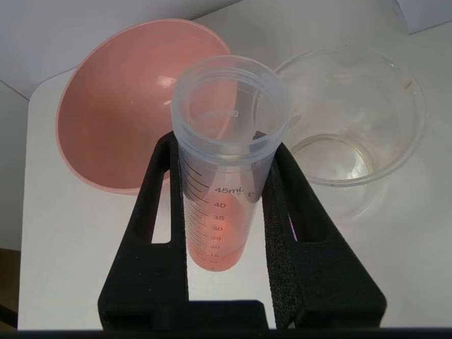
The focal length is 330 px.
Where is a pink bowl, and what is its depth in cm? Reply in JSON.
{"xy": [114, 114], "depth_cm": 30.9}
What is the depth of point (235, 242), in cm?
13.5
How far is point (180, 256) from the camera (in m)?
0.08
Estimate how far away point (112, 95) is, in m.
0.30
